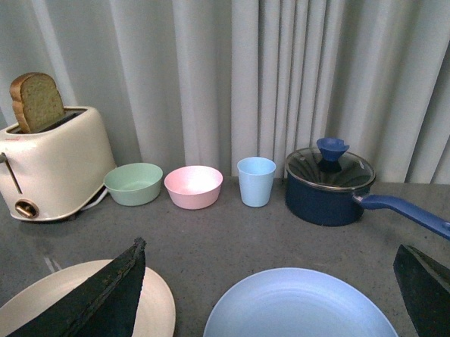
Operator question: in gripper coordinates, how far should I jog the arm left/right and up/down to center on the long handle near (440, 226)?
26.5 cm right; 18.7 cm down
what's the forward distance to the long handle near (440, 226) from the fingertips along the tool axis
25.5 cm
